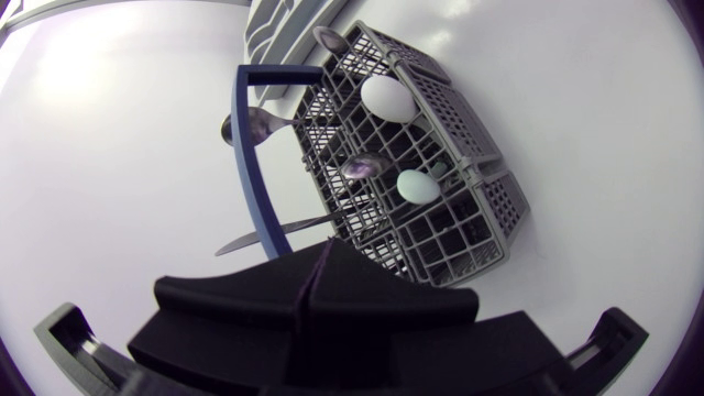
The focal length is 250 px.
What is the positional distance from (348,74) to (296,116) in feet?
0.319

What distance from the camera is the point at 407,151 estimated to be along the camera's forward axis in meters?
0.169

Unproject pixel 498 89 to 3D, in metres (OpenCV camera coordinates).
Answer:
(0.160, -0.091, 0.205)

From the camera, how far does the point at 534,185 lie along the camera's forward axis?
18.9 centimetres

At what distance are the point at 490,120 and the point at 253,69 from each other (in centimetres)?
22.9

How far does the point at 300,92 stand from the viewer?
1.595ft

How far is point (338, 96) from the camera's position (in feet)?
0.716

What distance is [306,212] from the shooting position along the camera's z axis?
517 mm

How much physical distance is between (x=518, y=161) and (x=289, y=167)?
457mm

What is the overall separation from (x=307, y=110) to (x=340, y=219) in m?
0.119

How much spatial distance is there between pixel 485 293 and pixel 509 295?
32mm

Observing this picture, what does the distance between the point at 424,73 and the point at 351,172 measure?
0.409ft

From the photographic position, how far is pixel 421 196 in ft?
0.487

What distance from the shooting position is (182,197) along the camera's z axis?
55.0 centimetres

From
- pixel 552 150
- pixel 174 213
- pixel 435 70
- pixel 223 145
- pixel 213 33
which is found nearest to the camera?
pixel 552 150

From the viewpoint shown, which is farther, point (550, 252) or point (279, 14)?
point (279, 14)

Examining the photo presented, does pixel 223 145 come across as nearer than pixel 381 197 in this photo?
No

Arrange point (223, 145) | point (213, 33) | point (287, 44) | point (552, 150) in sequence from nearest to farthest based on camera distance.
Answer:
point (552, 150), point (287, 44), point (223, 145), point (213, 33)

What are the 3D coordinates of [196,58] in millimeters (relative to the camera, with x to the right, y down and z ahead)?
(-552, -458, 749)

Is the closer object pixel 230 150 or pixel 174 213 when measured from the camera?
pixel 174 213

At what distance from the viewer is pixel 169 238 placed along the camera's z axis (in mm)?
488

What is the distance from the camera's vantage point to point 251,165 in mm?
140

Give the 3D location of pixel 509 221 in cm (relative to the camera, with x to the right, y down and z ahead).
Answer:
(12.1, 3.0, 14.9)
